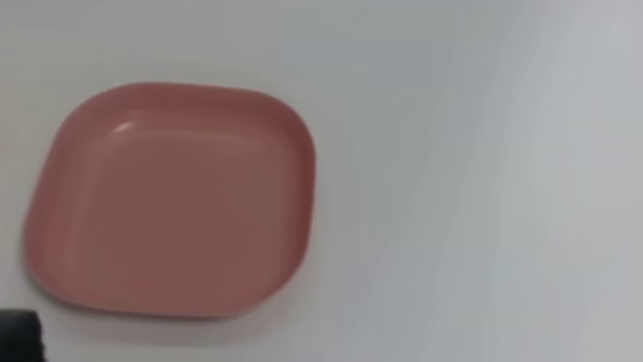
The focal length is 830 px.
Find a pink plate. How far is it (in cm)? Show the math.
Location: (172, 197)
Opposite edges: (36, 190), (312, 211)
Apparent size = √((312 − 36)² + (211 − 190)²) = 277 px
True size ≈ 13.5 cm
Distance = focal length × true size ÷ apparent size = 830 × 13.5 ÷ 277 = 40.5 cm
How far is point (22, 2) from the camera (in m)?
0.50
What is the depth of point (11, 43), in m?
0.48
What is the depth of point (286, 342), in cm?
38.4
